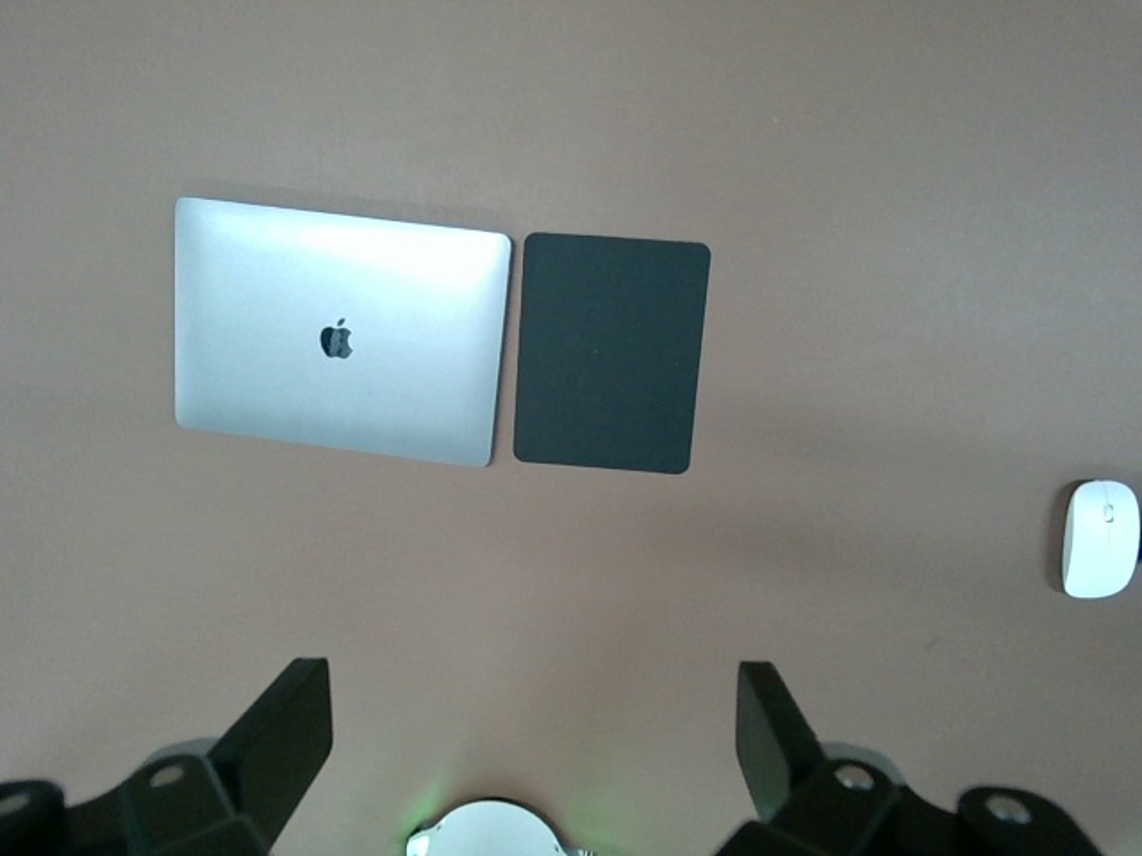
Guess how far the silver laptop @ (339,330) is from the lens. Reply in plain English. The silver laptop @ (339,330) sits about 628 mm away.
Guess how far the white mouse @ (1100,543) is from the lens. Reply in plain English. The white mouse @ (1100,543) sits about 612 mm away.
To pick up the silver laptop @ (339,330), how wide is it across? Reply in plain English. Approximately 211 mm.
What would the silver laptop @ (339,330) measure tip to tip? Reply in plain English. Around 305 mm long.
